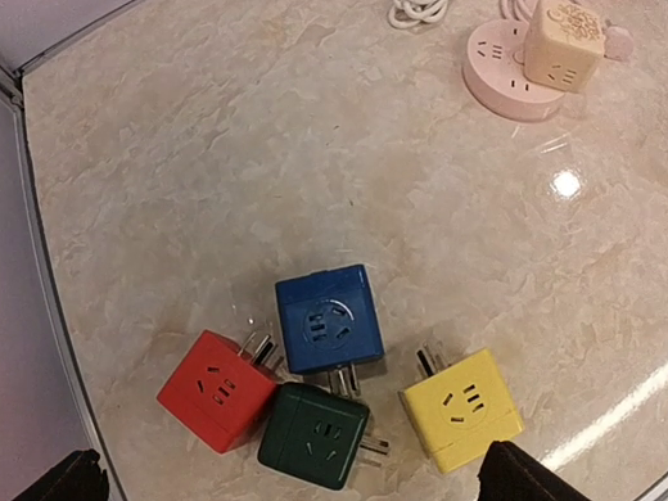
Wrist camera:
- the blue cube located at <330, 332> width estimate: 2.3 inches
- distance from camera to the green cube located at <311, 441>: 10.1 inches
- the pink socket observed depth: 13.2 inches
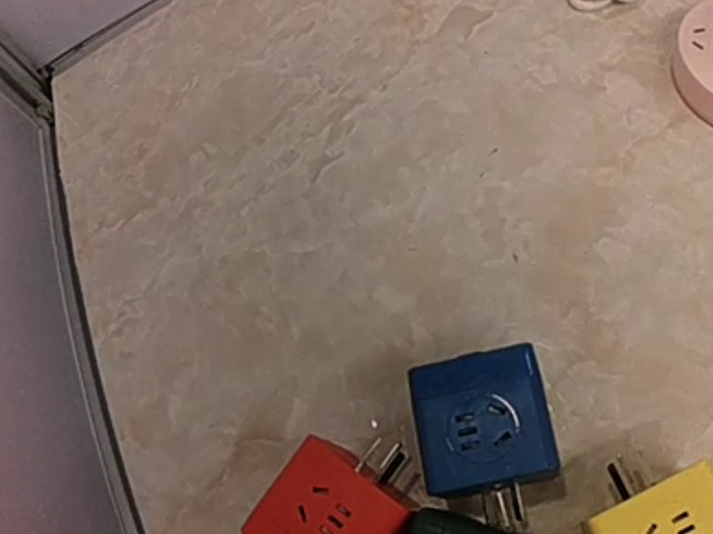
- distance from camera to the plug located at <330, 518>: 11.0 inches
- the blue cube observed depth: 11.1 inches
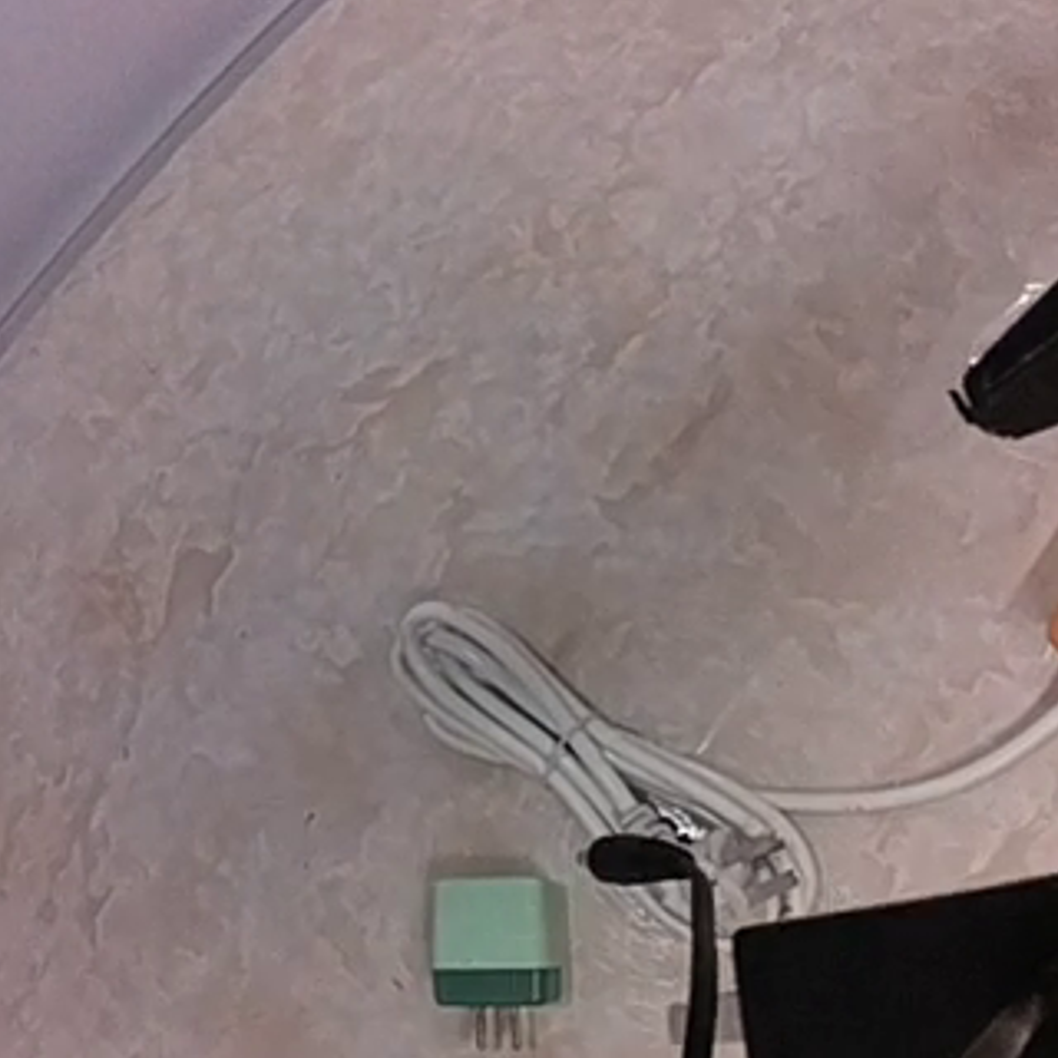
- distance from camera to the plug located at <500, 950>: 14.9 inches
